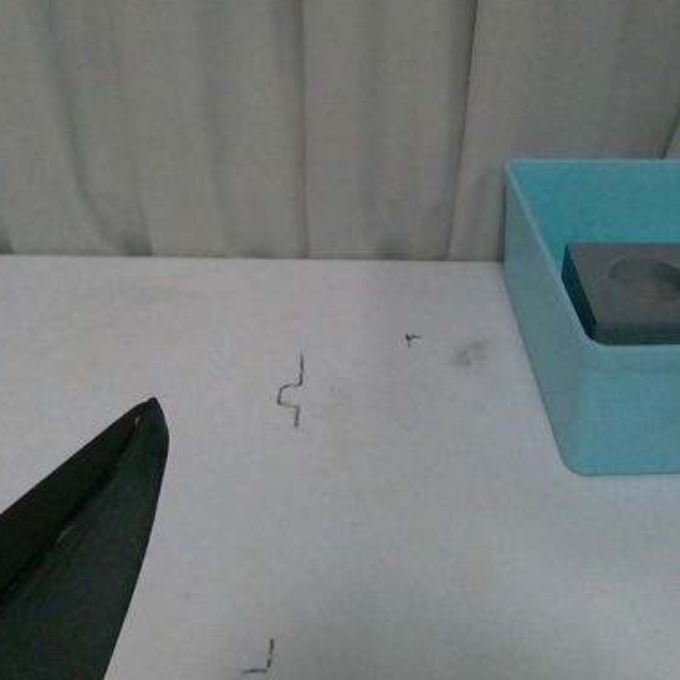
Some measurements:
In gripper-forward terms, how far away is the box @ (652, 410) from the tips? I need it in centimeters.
Approx. 21.8 cm
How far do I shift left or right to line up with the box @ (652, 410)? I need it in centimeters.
13.9 cm to the right
